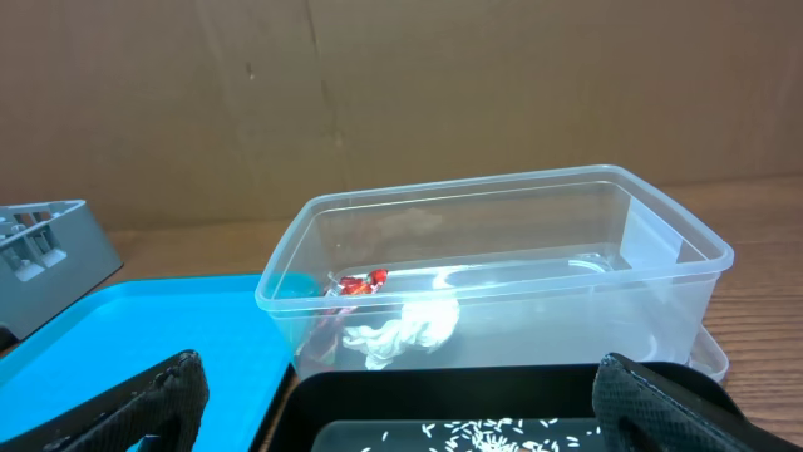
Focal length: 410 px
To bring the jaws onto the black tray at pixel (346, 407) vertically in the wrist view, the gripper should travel 17.2 centimetres down.
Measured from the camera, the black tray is 29.4 centimetres away.
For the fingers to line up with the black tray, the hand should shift 3.8 centimetres to the left.
